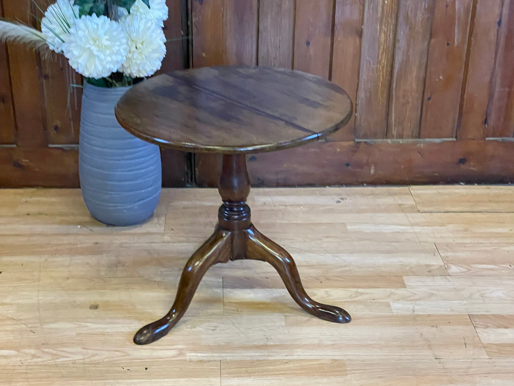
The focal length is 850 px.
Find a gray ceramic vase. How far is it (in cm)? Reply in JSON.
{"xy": [115, 162], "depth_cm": 319.9}
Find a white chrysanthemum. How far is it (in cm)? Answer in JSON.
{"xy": [95, 46], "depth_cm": 277.7}
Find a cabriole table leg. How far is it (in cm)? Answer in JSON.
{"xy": [235, 248], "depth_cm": 282.9}
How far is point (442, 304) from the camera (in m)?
2.934
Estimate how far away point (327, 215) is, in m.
3.467
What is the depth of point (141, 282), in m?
3.022
